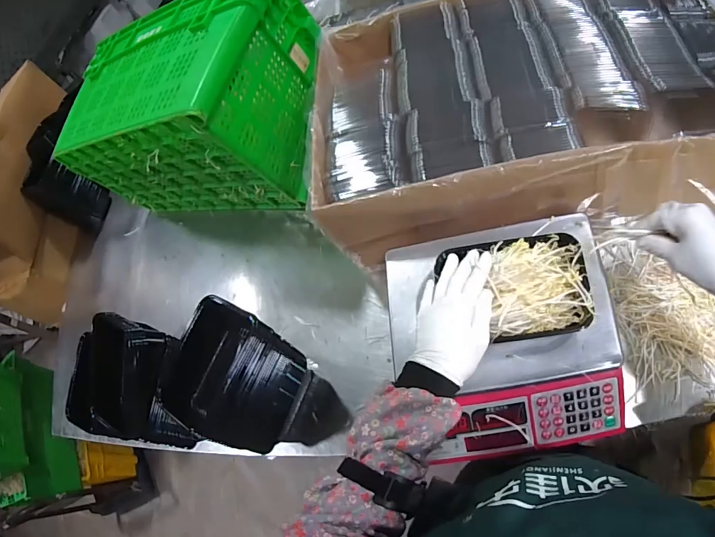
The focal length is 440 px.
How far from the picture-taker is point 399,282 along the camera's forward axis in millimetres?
603

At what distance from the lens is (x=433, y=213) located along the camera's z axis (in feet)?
1.976

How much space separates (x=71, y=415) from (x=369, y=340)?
2.036ft

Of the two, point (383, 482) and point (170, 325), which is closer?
point (383, 482)

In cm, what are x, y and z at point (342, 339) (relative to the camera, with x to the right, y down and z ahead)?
(-2.7, 12.0, 74.3)

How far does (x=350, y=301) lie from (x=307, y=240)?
16.1 cm

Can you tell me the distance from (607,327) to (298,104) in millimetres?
660

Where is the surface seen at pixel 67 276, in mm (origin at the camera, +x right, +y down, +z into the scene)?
(-957, 9, 1197)

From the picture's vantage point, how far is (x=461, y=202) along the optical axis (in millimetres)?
568

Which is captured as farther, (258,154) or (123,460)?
(123,460)

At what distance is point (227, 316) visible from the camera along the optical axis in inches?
25.48

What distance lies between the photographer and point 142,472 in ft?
5.413

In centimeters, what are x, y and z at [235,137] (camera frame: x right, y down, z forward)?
(-20.0, -20.9, 66.5)

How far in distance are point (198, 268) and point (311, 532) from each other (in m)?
0.718

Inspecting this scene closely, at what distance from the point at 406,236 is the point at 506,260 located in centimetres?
21.8

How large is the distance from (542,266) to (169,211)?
0.929m

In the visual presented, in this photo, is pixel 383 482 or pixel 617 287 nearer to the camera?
pixel 383 482

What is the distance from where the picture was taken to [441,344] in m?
0.450

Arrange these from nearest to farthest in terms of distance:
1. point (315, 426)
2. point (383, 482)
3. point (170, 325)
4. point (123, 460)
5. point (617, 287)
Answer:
point (383, 482) < point (617, 287) < point (315, 426) < point (170, 325) < point (123, 460)

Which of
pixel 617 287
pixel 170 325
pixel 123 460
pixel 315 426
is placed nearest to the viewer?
pixel 617 287

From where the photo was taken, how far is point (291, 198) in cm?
83.0

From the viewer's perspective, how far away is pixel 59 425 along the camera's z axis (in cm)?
98.0

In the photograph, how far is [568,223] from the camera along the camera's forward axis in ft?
1.782
